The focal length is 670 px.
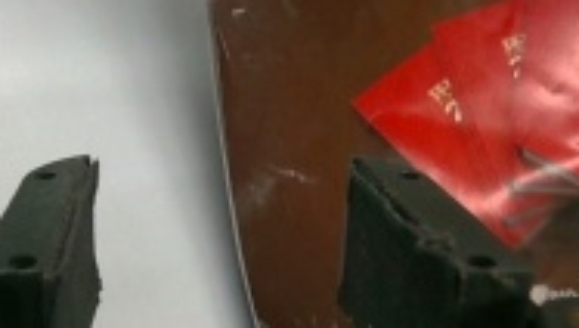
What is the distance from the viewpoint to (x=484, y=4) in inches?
7.67

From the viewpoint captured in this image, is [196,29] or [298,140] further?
[196,29]

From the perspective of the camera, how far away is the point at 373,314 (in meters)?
0.095

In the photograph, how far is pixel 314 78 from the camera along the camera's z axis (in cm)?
19.7

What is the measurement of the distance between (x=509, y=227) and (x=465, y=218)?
0.108 metres

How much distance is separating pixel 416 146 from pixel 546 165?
0.108 ft

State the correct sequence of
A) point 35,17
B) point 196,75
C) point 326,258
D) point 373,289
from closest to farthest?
point 373,289, point 326,258, point 35,17, point 196,75

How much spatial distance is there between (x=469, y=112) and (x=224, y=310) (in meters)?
0.085

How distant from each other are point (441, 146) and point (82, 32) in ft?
0.380

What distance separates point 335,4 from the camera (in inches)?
7.75

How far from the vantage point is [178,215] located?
18.8 cm

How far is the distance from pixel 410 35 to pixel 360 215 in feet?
0.350

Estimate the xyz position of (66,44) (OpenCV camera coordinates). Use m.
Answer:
(-0.070, -0.038, 0.204)

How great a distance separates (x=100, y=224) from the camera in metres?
0.173

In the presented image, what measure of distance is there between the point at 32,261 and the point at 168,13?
0.182 metres

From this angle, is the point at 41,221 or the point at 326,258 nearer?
the point at 41,221

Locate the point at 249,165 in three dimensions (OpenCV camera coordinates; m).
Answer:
(-0.012, 0.000, 0.194)

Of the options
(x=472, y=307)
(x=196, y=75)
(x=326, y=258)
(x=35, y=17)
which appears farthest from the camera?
(x=196, y=75)

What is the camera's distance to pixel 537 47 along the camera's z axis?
0.193 m

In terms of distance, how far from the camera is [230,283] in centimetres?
18.4

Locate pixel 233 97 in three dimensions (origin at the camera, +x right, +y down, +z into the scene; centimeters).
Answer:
(-1.7, -2.0, 19.8)

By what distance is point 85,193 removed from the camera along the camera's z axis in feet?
0.292

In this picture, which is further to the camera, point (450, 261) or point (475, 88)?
point (475, 88)
